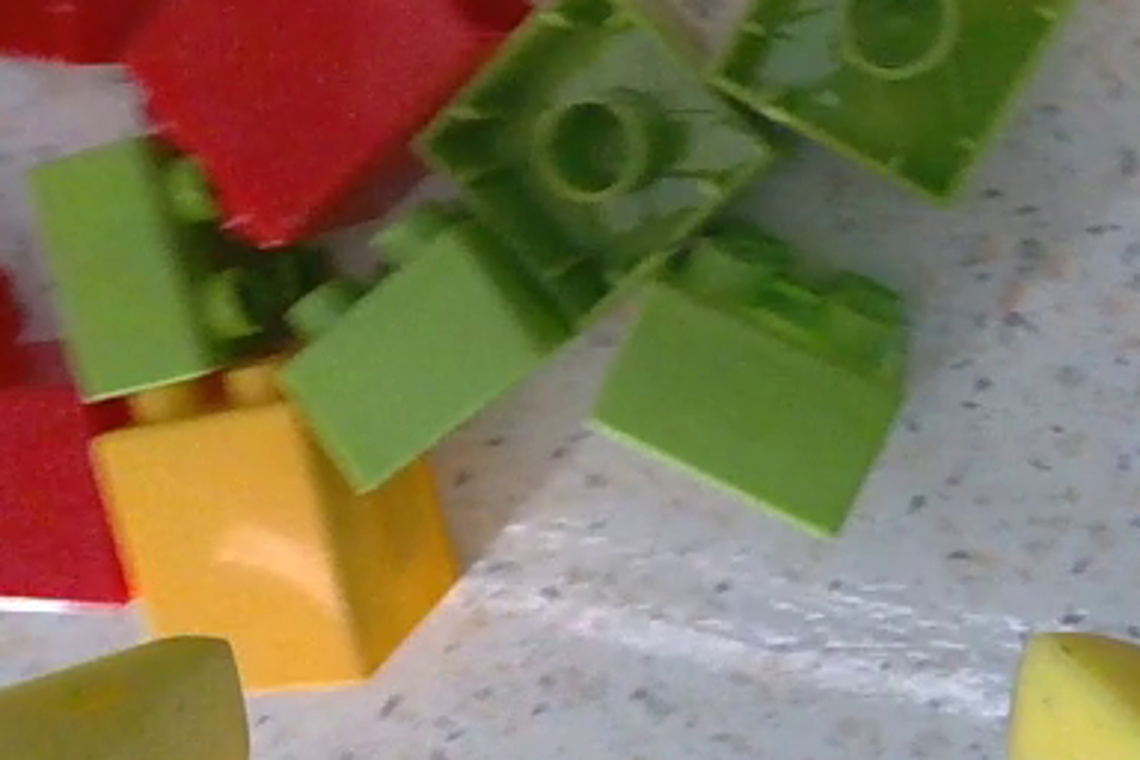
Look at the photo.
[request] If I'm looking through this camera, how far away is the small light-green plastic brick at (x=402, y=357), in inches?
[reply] 5.5 inches.
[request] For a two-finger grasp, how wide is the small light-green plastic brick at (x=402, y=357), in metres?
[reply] 0.020 metres.
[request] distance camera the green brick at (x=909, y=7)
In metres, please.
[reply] 0.130 metres.
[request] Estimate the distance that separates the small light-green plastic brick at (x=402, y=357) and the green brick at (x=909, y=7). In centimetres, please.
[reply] 7.2 centimetres.
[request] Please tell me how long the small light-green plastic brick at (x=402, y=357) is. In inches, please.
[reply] 1.3 inches.
